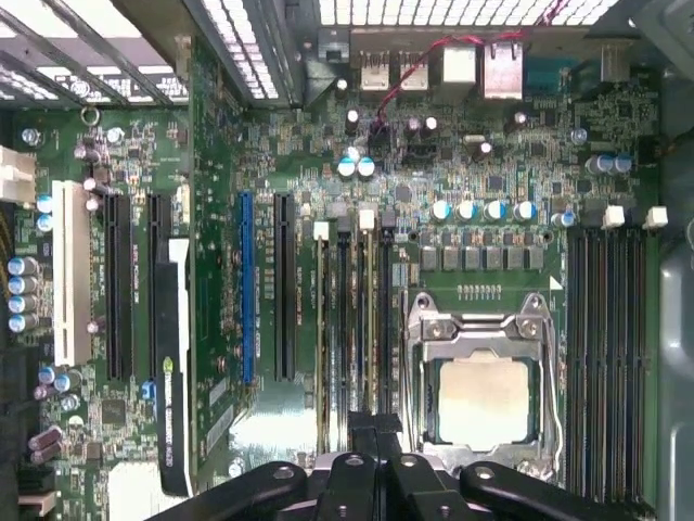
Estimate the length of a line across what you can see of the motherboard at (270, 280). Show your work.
Actual size ~ 31.2 cm
Endpoints: (26, 283), (656, 277)
Size in the image = sqrt((656 - 26)**2 + (283 - 277)**2) = 630 px
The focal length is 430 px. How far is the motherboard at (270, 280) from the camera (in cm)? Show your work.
Depth = focal length * actual size / size in the image = 430 * 31.2 / 630 = 21.3 cm
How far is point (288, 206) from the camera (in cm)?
20.5
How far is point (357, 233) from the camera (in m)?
0.21
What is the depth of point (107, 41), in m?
0.15
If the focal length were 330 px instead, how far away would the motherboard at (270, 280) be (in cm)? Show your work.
Depth = focal length * actual size / size in the image = 330 * 31.2 / 630 = 16.3 cm
